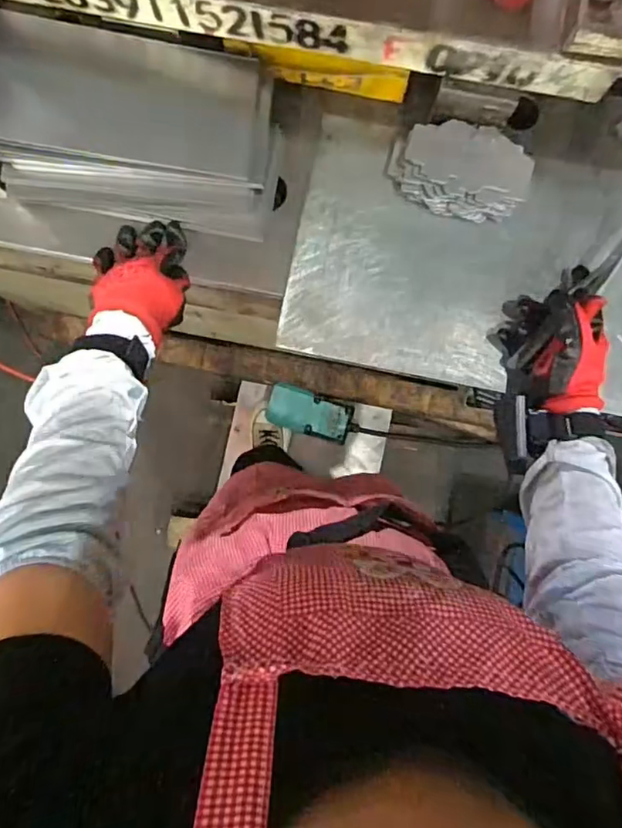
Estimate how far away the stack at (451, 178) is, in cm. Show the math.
Edge pixels: (384, 170), (534, 169)
Actual span ~ 15.3 cm
Apparent span = sqrt((534 - 384)**2 + (170 - 169)**2) = 150 px
Focal length ~ 560 px
Distance from the camera = focal length * actual span / apparent span = 560 * 15.3 / 150 = 57.1 cm
